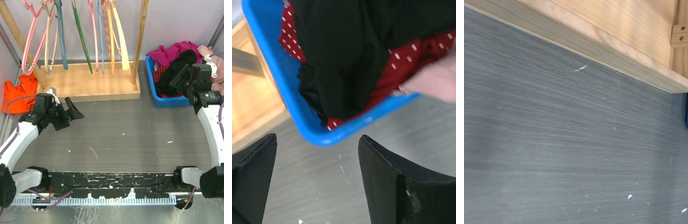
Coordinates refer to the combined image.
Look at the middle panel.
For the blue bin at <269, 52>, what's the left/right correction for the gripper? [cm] Left: 7.5 centimetres
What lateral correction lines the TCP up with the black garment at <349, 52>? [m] Right: 0.031 metres
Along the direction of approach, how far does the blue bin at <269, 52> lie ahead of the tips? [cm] 19.6 centimetres
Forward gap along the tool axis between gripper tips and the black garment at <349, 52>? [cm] 9.0 centimetres
